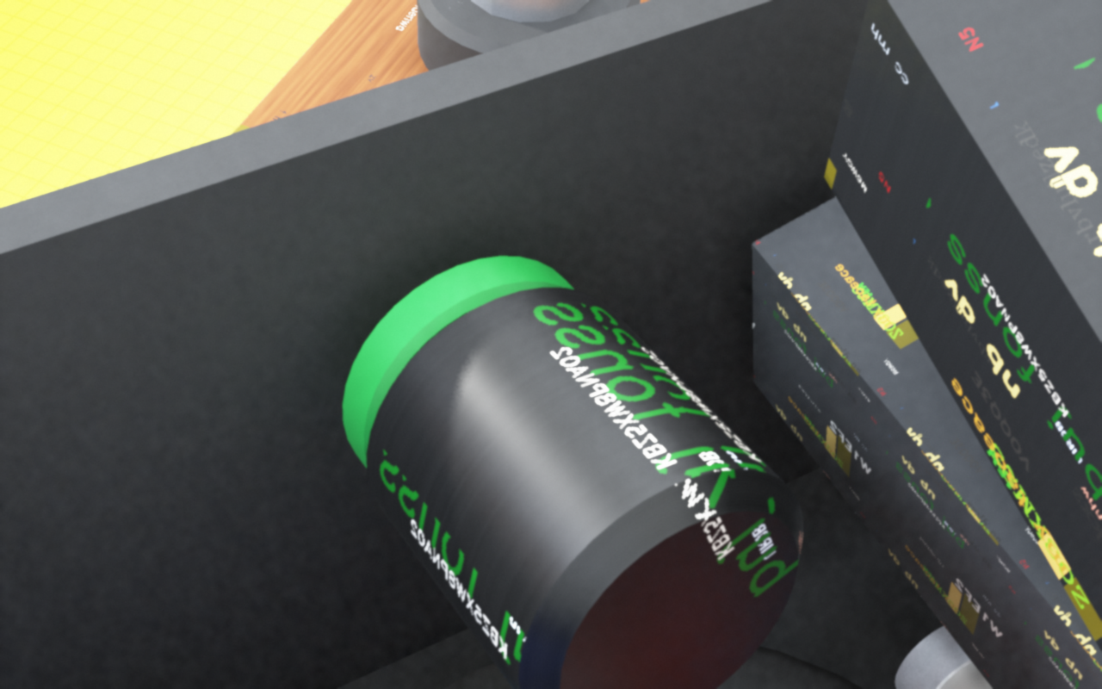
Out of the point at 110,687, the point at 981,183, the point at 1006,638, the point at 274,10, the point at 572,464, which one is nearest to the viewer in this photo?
the point at 981,183

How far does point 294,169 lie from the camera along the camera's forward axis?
36.7 centimetres

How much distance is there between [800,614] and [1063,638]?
17.3 cm

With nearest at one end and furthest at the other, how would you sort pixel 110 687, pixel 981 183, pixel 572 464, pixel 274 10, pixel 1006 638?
pixel 981 183, pixel 572 464, pixel 1006 638, pixel 110 687, pixel 274 10

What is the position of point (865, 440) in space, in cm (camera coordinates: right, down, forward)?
(8.1, 2.5, 43.4)

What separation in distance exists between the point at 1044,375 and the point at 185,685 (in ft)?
0.879

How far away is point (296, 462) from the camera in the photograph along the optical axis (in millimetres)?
437

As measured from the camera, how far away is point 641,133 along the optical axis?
16.48 inches

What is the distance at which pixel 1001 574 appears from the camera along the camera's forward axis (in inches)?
15.57

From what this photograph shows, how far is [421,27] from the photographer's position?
2.367 feet

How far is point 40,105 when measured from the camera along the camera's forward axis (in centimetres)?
208.1

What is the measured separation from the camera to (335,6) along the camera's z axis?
2.241m

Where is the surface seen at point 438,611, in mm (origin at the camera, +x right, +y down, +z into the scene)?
(-35, 83, 524)

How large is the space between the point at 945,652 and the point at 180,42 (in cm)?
185.9

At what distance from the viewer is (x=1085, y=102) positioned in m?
0.309

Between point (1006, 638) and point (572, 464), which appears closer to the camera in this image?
point (572, 464)

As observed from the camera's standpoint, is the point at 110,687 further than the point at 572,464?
Yes

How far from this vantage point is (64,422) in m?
0.383

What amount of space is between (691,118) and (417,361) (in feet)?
0.346

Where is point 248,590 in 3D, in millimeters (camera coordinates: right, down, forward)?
(-83, 68, 464)

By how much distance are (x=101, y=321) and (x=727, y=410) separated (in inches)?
8.89

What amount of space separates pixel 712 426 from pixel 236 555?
0.524 ft

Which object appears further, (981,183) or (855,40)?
(855,40)
